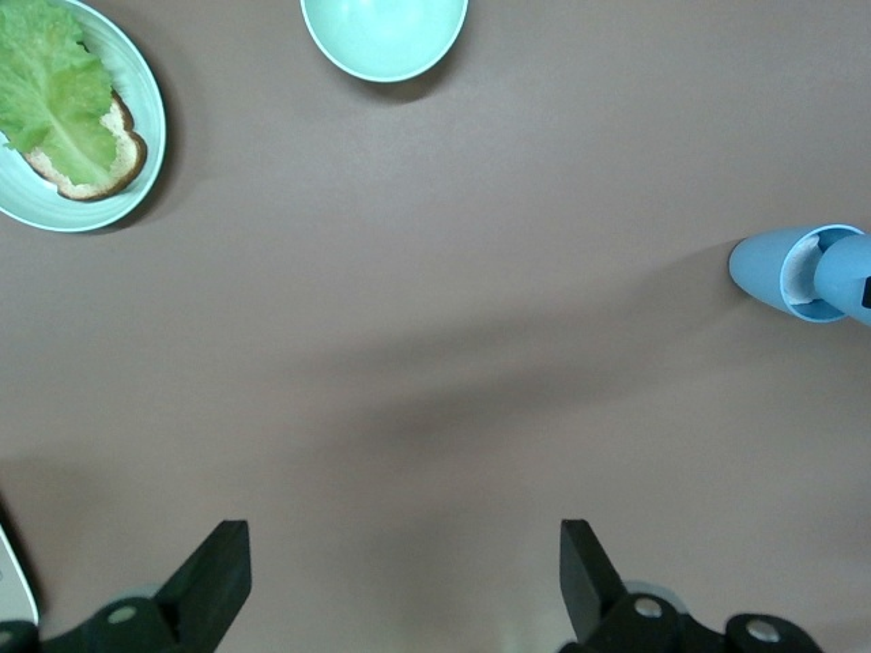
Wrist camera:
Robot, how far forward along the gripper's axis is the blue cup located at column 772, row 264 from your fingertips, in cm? 28.8 centimetres
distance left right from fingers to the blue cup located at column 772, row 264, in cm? 29.1 centimetres to the right
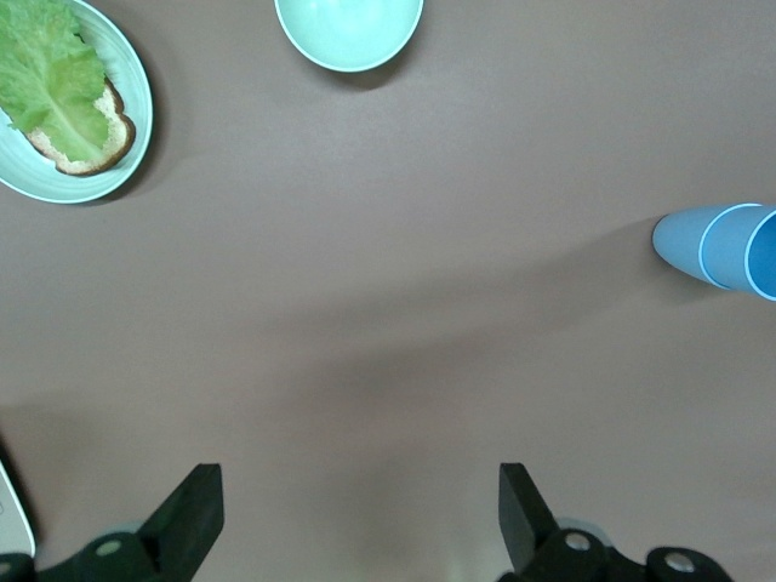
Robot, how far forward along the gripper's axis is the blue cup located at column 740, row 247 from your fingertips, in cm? 22.2 centimetres
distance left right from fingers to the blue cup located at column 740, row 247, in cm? 29.2 centimetres to the right
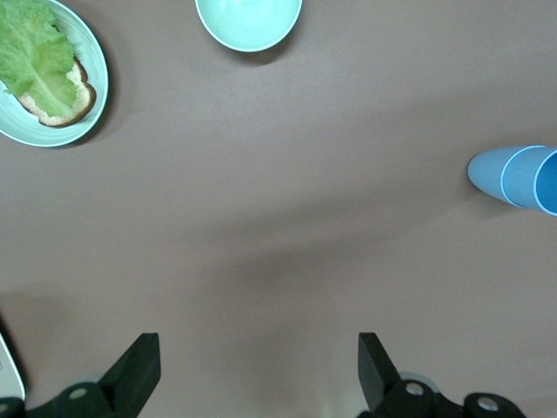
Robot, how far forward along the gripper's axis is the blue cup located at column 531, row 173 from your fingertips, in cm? 22.2 centimetres
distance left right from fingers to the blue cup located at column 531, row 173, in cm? 29.2 centimetres to the right
